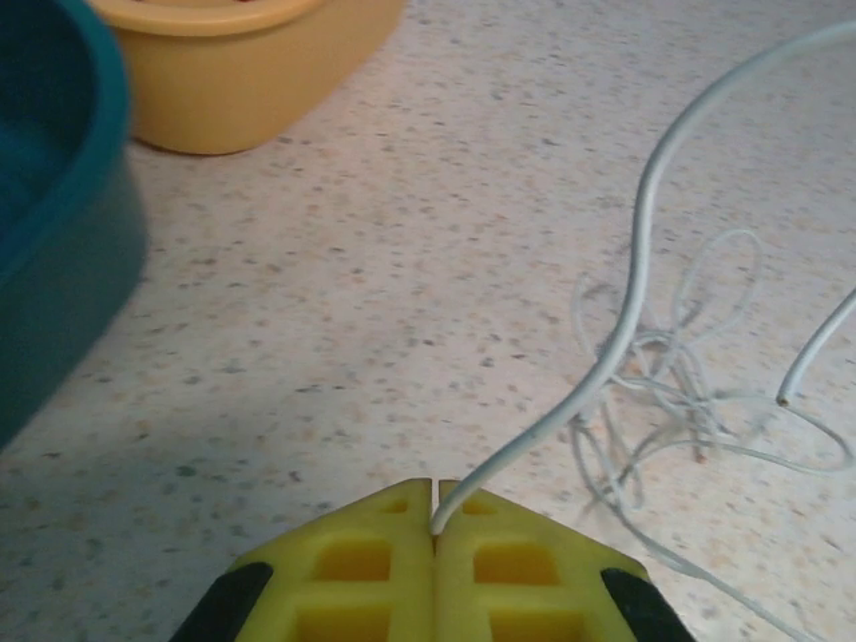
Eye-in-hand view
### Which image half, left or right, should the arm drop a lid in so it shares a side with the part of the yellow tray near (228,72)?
left

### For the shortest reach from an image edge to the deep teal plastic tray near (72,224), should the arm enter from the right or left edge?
left

